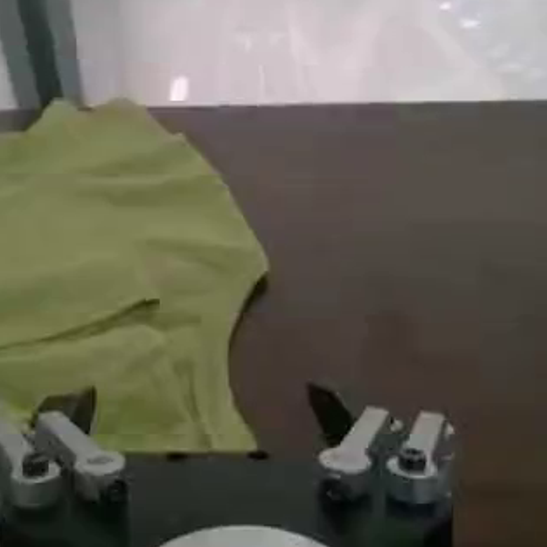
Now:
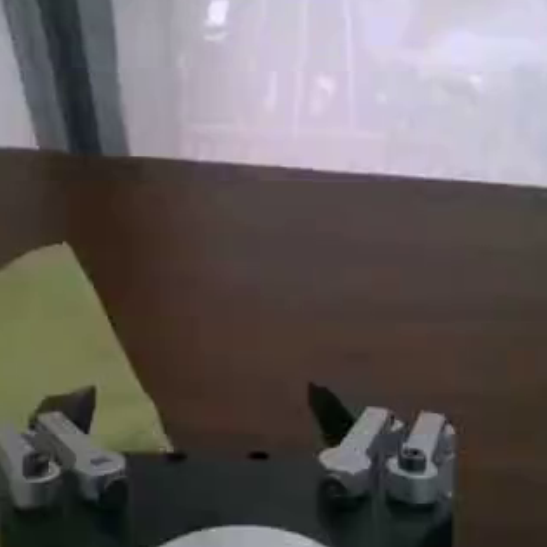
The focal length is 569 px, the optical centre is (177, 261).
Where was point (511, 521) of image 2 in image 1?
[292, 201]
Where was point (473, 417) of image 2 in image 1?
[281, 169]
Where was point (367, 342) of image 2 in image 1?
[226, 146]
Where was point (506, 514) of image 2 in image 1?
[290, 199]
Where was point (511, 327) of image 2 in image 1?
[313, 136]
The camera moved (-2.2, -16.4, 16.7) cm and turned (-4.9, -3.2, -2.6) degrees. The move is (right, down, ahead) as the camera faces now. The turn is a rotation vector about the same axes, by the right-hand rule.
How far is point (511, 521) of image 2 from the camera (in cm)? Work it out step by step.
Match in image 1: (292, 201)
Lens distortion: small
With the camera's turn undone = (292, 201) rotated by (4.9, 3.2, 2.6) degrees = (331, 156)
Disparity in y = 156 - 521 = -365 px
Pixels from centre = 156 - 261 = -105 px
Depth = (focal length · move down - pixels from centre · move ahead) / disparity = (569 · (-16.4) - (-105) · 16.7) / (-365) = (-9331.6 - (-1753.5)) / (-365) = -7578.1 / (-365) = 20.8 cm
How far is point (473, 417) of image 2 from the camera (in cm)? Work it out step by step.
Match in image 1: (281, 169)
Lens distortion: small
With the camera's turn undone = (281, 169) rotated by (4.9, 3.2, 2.6) degrees = (322, 123)
Disparity in y = 123 - 417 = -294 px
Pixels from centre = 123 - 261 = -138 px
Depth = (focal length · move down - pixels from centre · move ahead) / disparity = (569 · (-16.4) - (-138) · 16.7) / (-294) = (-9331.6 - (-2304.6)) / (-294) = -7027 / (-294) = 23.9 cm
